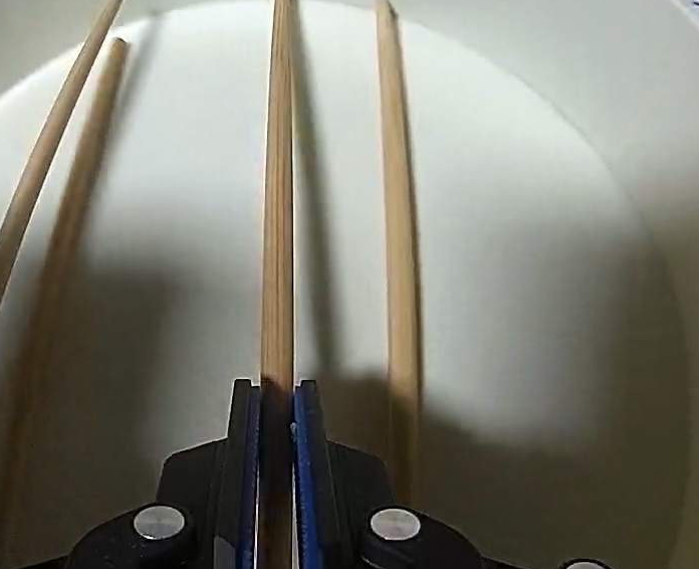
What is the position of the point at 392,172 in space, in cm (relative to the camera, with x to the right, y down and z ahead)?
(1.2, -3.0, 16.3)

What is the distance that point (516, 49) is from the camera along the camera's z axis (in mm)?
162

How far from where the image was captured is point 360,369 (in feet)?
0.496

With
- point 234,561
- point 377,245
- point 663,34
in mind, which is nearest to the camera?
point 234,561

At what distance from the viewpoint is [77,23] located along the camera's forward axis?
18.3 cm

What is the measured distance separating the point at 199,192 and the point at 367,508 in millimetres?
111

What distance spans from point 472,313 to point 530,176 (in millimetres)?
42

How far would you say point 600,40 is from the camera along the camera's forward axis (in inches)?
5.32

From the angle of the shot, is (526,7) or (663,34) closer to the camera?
(663,34)

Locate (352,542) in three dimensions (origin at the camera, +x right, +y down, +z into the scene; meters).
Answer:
(0.001, 0.036, 0.082)

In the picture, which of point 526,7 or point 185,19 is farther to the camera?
point 185,19

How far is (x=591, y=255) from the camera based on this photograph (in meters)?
0.154

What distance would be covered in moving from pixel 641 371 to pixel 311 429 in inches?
3.54

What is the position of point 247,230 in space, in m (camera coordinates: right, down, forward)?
(-0.027, -0.015, 0.166)

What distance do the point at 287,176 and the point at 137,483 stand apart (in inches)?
3.51

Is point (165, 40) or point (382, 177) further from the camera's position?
point (165, 40)

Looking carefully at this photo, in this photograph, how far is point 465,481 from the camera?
5.57 inches

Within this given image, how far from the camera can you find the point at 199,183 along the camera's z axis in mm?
171

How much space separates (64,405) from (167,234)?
5.6cm

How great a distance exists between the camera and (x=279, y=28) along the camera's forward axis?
17.7 centimetres

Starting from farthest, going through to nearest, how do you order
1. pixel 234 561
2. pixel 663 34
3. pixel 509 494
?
1. pixel 509 494
2. pixel 663 34
3. pixel 234 561

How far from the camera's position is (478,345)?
151mm
